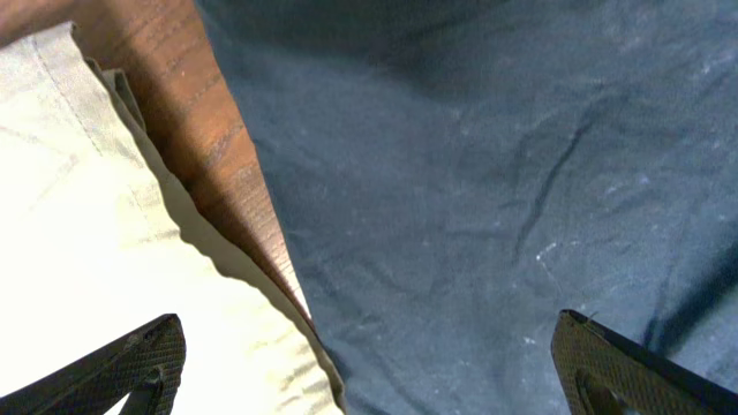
(1) Relative to where the hand is now, is the navy garment near [496, 137] left or right?
a: right
b: left
Solution: a
(2) Is the gripper going to be short of the light khaki garment near [106, 266] even after moving 6cm in the direction it points?
a: Yes
b: No
Solution: a
(3) Left/right offset of the light khaki garment near [106, 266] with respect to the end effector?
a: left 15.0cm
b: right 15.0cm
Solution: a
(4) how far forward must the claw go to be level with the navy garment near [496, 137]
a: 18.6cm
b: 9.6cm
c: 69.3cm
d: 35.9cm
Solution: b
